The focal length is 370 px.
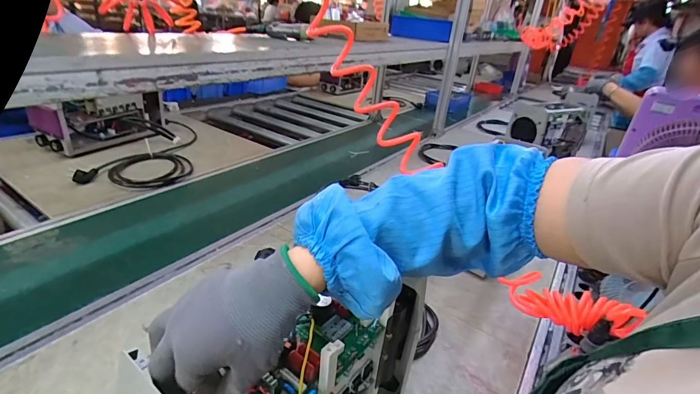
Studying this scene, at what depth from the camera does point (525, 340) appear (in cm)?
65.1

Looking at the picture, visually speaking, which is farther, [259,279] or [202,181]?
[202,181]

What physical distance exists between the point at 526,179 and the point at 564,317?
0.400m

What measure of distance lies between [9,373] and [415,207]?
2.018 feet

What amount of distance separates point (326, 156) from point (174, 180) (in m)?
0.526

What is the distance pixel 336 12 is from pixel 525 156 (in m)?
1.113

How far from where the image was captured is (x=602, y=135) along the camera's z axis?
191.0 centimetres

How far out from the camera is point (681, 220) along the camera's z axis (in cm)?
21.0

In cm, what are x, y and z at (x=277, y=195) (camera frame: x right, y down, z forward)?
(-22.0, -0.4, 111.3)

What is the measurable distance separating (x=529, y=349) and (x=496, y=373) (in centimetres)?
8.6

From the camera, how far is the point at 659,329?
199mm

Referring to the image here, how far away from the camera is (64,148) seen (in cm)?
112.8

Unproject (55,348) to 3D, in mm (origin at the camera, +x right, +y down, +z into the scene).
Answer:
(-444, 228, 551)

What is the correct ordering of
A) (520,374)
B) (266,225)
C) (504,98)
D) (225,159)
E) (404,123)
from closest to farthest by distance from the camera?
(520,374) < (266,225) < (225,159) < (404,123) < (504,98)

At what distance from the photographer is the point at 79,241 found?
0.789m

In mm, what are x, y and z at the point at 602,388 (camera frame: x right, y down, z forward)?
(144, 109, 209)

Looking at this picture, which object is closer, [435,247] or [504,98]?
[435,247]

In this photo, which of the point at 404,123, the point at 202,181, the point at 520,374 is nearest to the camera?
the point at 520,374

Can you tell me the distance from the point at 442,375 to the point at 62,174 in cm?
110.4

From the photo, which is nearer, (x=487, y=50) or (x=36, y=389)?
(x=36, y=389)

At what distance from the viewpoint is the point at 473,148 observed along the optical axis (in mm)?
313

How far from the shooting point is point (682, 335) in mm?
187

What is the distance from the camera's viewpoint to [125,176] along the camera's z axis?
3.461ft
